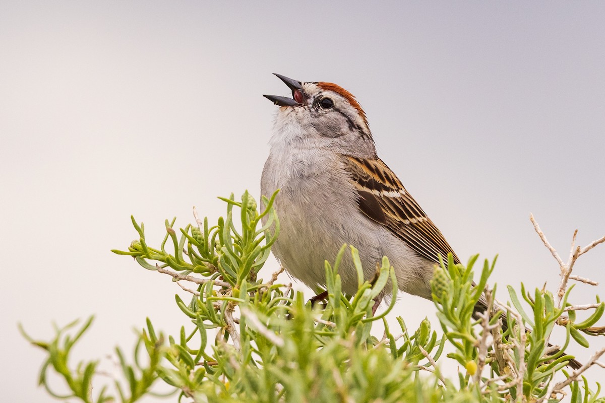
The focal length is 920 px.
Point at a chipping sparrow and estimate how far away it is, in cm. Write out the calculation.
Location: (343, 195)
Edges: (275, 74), (572, 366)
Size in the image = √((572 − 275)² + (366 − 74)²) = 417 px
Real size ≈ 13.0 cm
Depth = focal length × real size ÷ size in the image = 920 × 13.0 ÷ 417 = 28.7 cm
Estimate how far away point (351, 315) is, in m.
0.17
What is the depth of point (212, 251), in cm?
20.5
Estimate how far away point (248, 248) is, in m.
0.19
